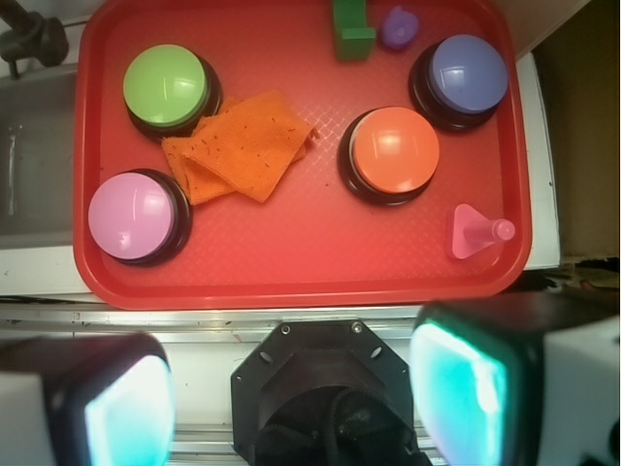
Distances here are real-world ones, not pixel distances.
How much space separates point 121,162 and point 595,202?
43.4 centimetres

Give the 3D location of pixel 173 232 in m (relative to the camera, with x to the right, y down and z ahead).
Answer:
(-0.101, -0.004, 0.264)

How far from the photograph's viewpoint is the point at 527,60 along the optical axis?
29.9 cm

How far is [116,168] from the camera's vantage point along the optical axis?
292mm

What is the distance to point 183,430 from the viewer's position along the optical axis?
0.284 m

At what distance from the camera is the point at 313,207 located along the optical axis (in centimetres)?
28.6

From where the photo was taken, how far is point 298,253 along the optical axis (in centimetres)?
28.5

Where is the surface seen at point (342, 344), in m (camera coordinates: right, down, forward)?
(0.038, 0.087, 0.260)

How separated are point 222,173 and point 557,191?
1.043 feet

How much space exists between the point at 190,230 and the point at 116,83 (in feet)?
0.534

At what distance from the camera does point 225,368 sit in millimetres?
283

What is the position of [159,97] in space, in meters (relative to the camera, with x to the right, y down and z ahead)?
(-0.112, -0.116, 0.259)

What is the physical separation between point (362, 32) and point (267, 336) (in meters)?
0.273

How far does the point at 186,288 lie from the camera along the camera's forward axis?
28.2cm

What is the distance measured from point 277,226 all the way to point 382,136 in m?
0.115

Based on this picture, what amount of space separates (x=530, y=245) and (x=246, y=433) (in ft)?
0.968

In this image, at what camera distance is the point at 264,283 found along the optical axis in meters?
0.285

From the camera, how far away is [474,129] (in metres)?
0.288
